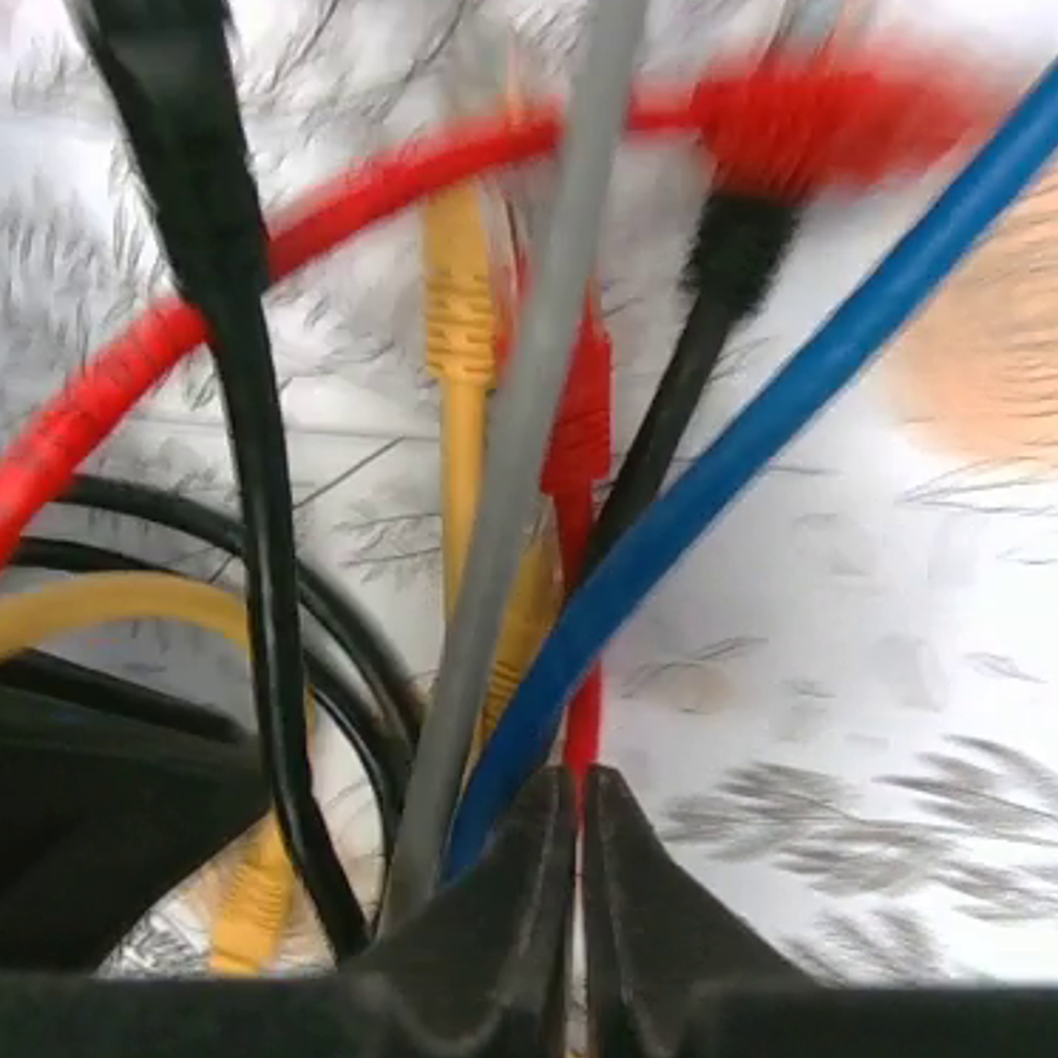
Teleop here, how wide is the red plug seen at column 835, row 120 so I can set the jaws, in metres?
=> 0.016 m
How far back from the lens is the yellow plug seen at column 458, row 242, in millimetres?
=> 150 mm
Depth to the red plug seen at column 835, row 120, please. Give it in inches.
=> 5.2 in
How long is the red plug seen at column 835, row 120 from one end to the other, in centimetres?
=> 3.7 cm
